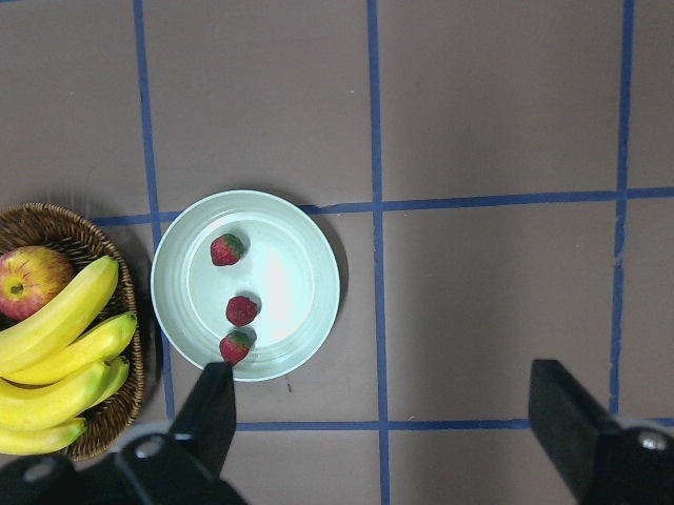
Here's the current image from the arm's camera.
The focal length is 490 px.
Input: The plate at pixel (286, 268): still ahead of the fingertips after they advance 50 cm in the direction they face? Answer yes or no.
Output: No.
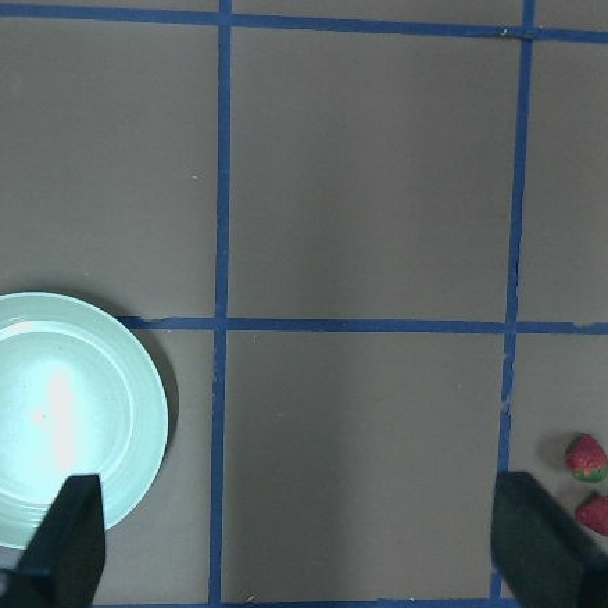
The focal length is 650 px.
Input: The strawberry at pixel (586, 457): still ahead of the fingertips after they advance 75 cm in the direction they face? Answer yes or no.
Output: No.
